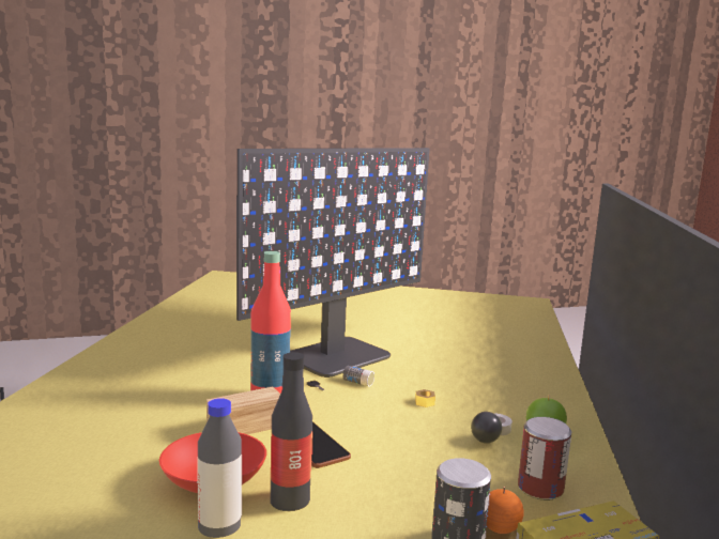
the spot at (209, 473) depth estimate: 0.92 metres.
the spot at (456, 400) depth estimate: 1.41 metres.
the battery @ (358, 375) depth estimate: 1.46 metres.
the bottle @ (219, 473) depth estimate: 0.92 metres.
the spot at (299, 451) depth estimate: 0.99 metres.
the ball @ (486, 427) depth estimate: 1.21 metres.
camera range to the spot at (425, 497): 1.06 metres.
